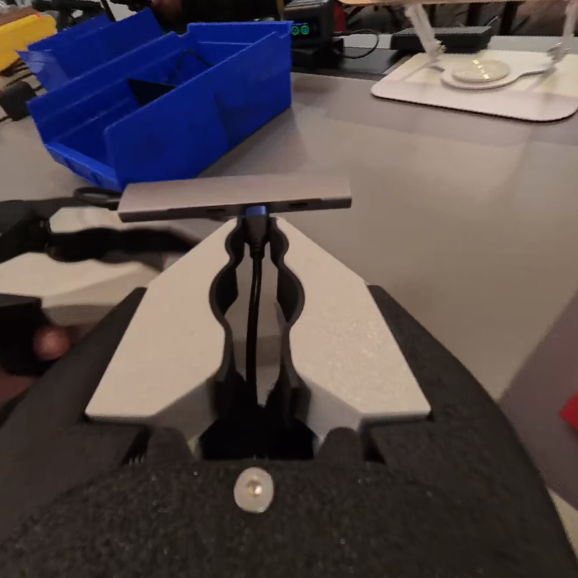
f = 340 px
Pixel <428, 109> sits 40.6 cm from the camera.
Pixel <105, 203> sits 18.3 cm from the camera.
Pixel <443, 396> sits 7.2 cm from the camera.
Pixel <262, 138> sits 42.8 cm from the camera.
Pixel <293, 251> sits 11.0 cm from the camera.
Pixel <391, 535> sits 5.0 cm from the camera.
